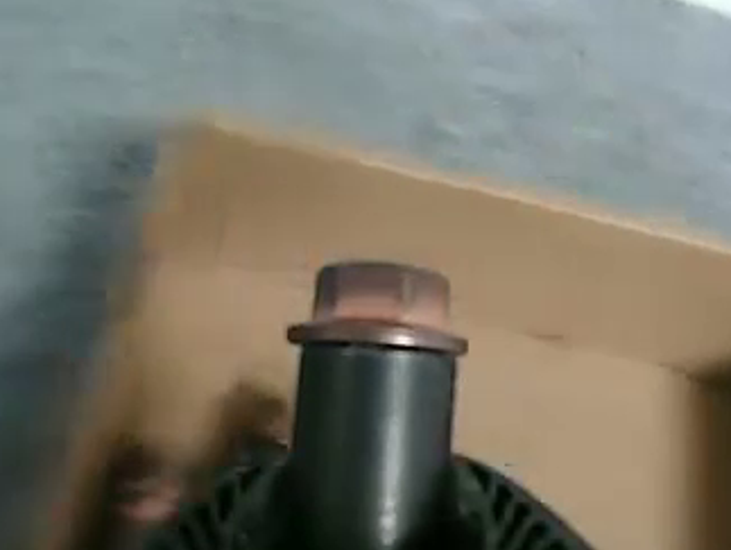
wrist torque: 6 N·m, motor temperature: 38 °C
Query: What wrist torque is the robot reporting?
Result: 6 N·m
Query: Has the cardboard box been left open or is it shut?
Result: The box is open, so you can see down into it.
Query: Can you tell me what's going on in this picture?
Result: A copper-coloured hex-flange bolt sits at the end of a black cylinder, with an open cardboard box on a grey surface behind it.
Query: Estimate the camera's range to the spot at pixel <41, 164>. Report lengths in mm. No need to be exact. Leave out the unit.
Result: 255
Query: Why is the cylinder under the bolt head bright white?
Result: It isn't white; the cylinder under the bolt head is black.
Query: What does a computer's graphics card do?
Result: It processes and produces the images shown on the screen.
